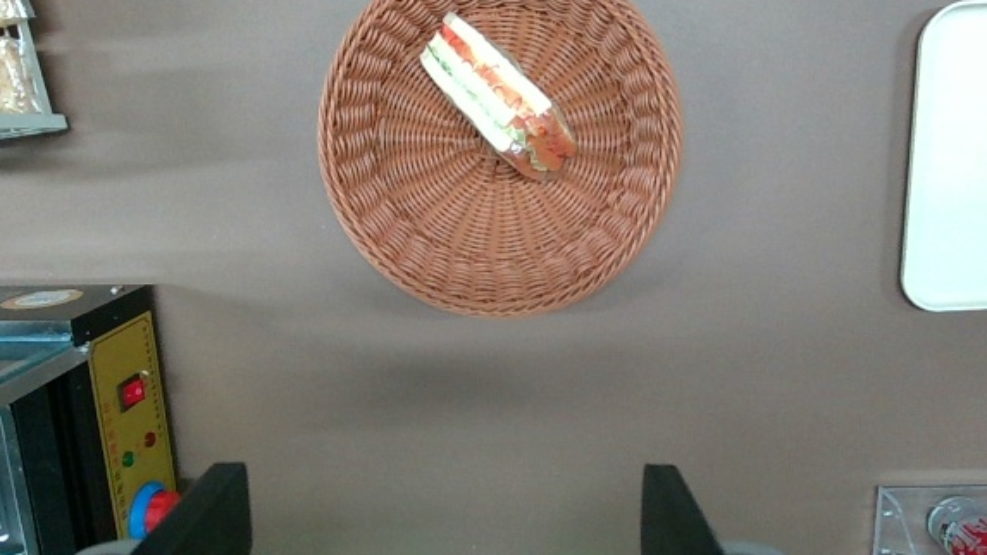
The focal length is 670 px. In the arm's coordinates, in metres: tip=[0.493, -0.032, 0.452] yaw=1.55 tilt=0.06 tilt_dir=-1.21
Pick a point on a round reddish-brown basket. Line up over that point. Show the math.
Round reddish-brown basket: pixel (391, 218)
Going straight down, the gripper lands at: (509, 226)
Offset right in the image: about -0.104 m
Offset up in the image: about 0.010 m
Image right, in the arm's axes = (cos(yaw), sin(yaw)) = (cos(1.55), sin(1.55)) = (0.021, 1.000)
Image up, in the arm's axes = (-sin(yaw), cos(yaw)) = (-1.000, 0.021)
Move = offset right * image right + offset up * image up = -0.104 * (0.021, 1.000) + 0.010 * (-1.000, 0.021) = (-0.012, -0.104) m
Target = tip + move = (0.493, -0.032) + (-0.012, -0.104) = (0.481, -0.136) m
Length of the move = sqrt((-0.012)^2 + (-0.104)^2) = 0.105 m
Lined up to begin with (within 0.02 m)? 0.105 >= 0.02, so no
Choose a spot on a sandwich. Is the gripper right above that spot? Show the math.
Sandwich: pixel (498, 97)
Going straight down, the gripper lands at: (509, 226)
Offset right in the image: about -0.004 m
Offset up in the image: about 0.108 m
Image right, in the arm's axes = (cos(yaw), sin(yaw)) = (cos(1.55), sin(1.55)) = (0.021, 1.000)
Image up, in the arm's axes = (-sin(yaw), cos(yaw)) = (-1.000, 0.021)
Move = offset right * image right + offset up * image up = -0.004 * (0.021, 1.000) + 0.108 * (-1.000, 0.021) = (-0.108, -0.002) m
Target = tip + move = (0.493, -0.032) + (-0.108, -0.002) = (0.385, -0.034) m
Length of the move = sqrt((-0.108)^2 + (-0.002)^2) = 0.108 m
Lined up (within 0.02 m)? 0.108 >= 0.02, so no
